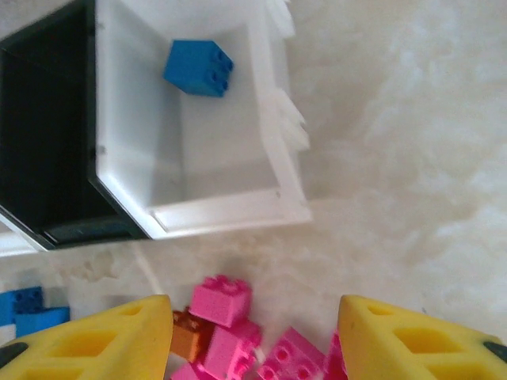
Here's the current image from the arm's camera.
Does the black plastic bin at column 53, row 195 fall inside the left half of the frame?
Yes.
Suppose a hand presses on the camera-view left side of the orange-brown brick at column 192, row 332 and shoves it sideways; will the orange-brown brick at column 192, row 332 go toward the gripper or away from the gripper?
Toward the gripper.
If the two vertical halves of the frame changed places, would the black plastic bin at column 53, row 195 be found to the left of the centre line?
No.
